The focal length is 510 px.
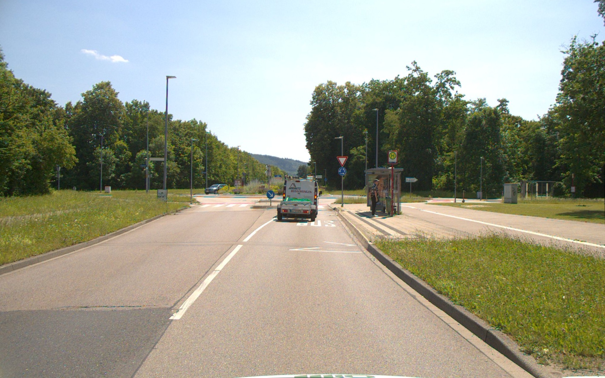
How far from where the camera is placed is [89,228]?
51.6 feet

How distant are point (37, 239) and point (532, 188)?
71744 mm

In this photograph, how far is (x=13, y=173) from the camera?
33.8m

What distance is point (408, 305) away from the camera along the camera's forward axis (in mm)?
6800

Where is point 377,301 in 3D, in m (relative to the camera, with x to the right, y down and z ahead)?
(0.96, 1.51, 6.94)

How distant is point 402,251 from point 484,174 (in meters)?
66.7

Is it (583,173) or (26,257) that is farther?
(583,173)

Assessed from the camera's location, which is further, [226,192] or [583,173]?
[583,173]

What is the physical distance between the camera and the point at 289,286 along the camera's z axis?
799cm

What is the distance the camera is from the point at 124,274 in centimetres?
890

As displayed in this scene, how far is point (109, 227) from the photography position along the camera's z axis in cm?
1669

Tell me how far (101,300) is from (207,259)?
3.93 m

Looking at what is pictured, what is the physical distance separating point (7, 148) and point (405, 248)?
2639 cm

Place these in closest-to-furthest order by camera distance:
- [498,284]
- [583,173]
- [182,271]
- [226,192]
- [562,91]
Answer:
[498,284] < [182,271] < [562,91] < [226,192] < [583,173]

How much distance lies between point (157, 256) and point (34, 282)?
3146mm

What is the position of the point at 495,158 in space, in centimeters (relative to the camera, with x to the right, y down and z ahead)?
(2720, -378, 7358)

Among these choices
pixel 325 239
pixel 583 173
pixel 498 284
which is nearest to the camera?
pixel 498 284

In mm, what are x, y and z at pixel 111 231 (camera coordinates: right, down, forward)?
(-6307, 1398, 16347)

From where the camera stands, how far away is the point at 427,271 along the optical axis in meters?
8.22

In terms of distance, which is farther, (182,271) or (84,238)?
(84,238)

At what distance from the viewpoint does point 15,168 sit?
29704 millimetres

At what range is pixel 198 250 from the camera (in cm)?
1254

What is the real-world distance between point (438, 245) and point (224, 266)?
504 cm
